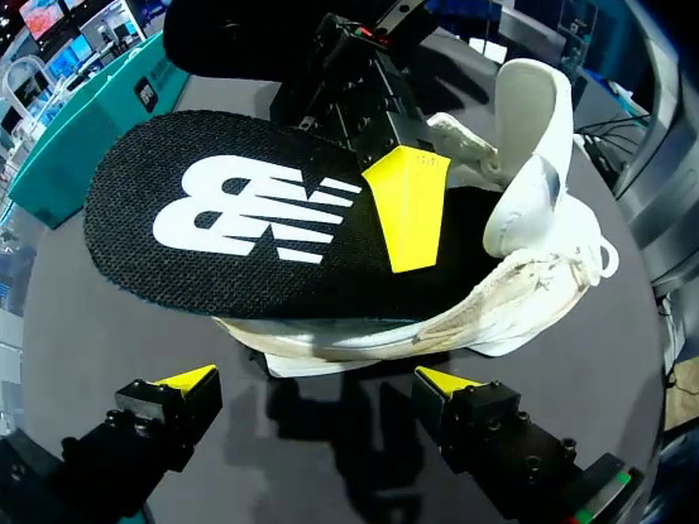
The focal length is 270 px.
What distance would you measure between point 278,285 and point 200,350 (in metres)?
0.165

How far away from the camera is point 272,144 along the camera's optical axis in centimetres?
6.6

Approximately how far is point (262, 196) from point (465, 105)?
0.336 meters

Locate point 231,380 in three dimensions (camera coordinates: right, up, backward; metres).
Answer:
(-0.084, -0.086, -0.167)

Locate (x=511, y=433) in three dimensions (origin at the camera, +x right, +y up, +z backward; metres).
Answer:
(0.045, -0.045, -0.051)

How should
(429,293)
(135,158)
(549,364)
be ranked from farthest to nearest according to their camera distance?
(549,364), (429,293), (135,158)

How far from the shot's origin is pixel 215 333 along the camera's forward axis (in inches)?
7.16

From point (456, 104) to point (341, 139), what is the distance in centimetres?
27.7

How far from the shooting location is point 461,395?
0.070 meters

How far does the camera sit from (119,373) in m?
0.167

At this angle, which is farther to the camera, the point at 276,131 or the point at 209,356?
the point at 209,356

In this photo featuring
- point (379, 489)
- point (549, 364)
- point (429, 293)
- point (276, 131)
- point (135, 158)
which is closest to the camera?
point (135, 158)

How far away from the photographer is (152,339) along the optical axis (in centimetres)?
18.1

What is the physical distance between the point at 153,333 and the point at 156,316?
16 mm

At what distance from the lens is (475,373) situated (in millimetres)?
161

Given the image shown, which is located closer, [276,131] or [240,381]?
[276,131]

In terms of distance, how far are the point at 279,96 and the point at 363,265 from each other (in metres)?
0.112

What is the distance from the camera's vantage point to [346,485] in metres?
0.133

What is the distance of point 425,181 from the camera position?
0.255ft

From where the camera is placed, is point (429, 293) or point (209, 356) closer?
point (429, 293)

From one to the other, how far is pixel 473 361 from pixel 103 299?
1.187ft

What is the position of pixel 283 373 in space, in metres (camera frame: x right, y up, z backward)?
(-0.043, -0.074, -0.163)

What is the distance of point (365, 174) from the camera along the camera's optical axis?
0.274 ft
